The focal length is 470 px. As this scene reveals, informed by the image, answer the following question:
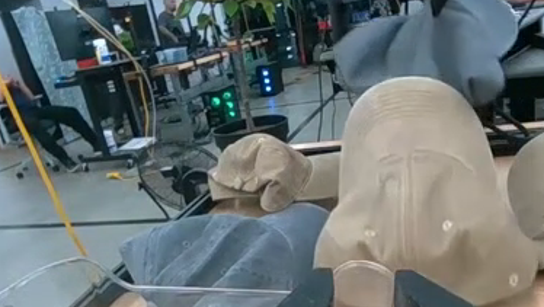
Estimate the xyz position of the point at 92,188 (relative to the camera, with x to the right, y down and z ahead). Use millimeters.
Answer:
(-1576, 319, 4303)

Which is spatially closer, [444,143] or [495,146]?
[444,143]

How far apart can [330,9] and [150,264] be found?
2.939 ft

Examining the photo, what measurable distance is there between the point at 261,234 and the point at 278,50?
197.05 inches

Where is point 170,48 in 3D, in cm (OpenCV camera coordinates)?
(-113.6, -118.1, 565.6)

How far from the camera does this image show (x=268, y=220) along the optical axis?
496 millimetres

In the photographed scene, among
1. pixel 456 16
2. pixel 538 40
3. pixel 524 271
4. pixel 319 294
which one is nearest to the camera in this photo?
pixel 319 294

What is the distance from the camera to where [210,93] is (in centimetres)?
533.5

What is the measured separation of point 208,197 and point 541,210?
1.506 feet

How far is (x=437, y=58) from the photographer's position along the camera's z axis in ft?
1.60

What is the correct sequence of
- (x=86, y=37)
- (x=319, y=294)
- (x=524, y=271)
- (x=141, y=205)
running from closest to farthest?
1. (x=319, y=294)
2. (x=524, y=271)
3. (x=141, y=205)
4. (x=86, y=37)

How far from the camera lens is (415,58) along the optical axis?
50.3 cm

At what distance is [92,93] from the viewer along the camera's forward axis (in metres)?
4.91

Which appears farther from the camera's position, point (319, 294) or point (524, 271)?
point (524, 271)

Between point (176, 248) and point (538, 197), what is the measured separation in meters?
0.35

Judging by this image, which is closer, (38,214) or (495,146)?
(495,146)

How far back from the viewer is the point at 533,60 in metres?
1.03

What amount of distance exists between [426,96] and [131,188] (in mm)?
3943

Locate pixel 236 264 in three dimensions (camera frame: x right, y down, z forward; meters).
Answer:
(-0.032, 0.101, 0.427)

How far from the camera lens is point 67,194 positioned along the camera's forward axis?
14.110ft

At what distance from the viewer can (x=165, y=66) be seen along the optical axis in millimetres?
5367

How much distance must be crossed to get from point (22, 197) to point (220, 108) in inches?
82.83

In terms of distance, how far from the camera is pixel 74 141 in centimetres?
515.7
